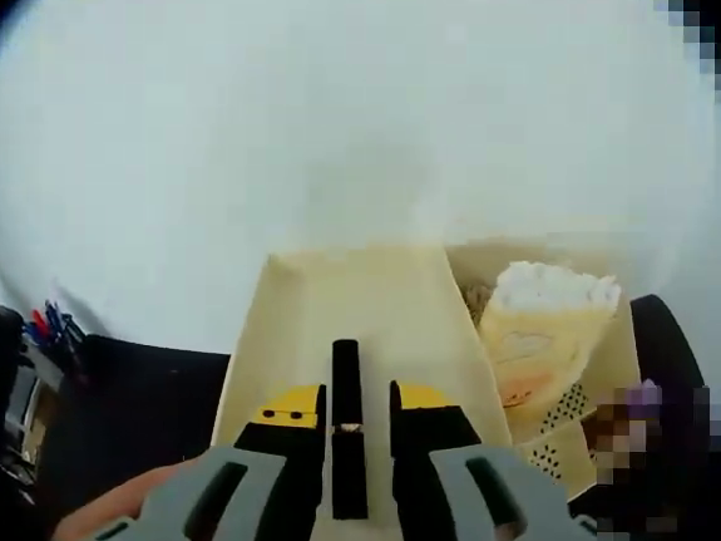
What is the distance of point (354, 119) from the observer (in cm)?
13.3

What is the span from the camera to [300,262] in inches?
7.26

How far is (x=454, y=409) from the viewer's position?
80mm

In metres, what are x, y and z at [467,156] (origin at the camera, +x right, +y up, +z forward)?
(0.069, 0.072, 0.149)

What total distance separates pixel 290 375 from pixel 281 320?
37mm

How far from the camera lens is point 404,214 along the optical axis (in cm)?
17.7

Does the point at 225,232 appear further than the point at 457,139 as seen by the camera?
Yes

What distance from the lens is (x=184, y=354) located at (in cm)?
28.2

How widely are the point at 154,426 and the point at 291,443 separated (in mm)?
284

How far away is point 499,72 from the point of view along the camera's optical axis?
0.358 feet

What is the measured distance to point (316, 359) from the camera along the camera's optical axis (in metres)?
0.133

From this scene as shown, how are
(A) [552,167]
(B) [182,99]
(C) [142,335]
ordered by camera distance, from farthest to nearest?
1. (C) [142,335]
2. (A) [552,167]
3. (B) [182,99]

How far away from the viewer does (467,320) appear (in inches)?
5.41

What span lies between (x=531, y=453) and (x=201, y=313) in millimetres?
368

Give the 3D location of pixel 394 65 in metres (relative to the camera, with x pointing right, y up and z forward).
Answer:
(0.019, 0.110, 0.111)

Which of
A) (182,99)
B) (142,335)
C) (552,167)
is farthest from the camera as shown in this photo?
(142,335)

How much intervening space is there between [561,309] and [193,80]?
25.5 cm

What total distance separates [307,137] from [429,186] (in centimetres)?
8.3

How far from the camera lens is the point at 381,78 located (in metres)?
0.116

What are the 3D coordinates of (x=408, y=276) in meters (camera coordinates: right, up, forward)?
(0.031, -0.004, 0.171)

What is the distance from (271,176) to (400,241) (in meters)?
0.100

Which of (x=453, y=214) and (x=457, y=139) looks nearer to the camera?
(x=457, y=139)

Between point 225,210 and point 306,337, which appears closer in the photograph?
point 306,337
